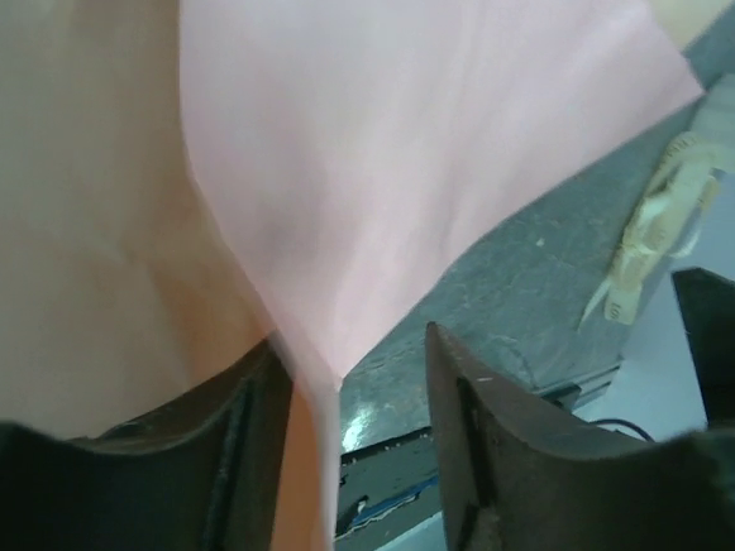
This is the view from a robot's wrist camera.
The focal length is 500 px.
Please tell me the depth of the spot at pixel <43, 549> as seen from the camera. Measure in centimetres. -> approximately 3.9 cm
From the spot at pixel <715, 65>, how far is the spot at pixel <525, 238> in centimetres? -> approximately 27.4 cm
Work out how far the spot at pixel <534, 159> is from the camera's viewpoint. Measure in centimetres. -> approximately 27.5 cm
distance camera the spot at pixel <715, 65>
Measure in centimetres. -> approximately 42.6 cm
What depth does the camera see the spot at pixel <525, 238> at in centimetres? -> approximately 32.2 cm
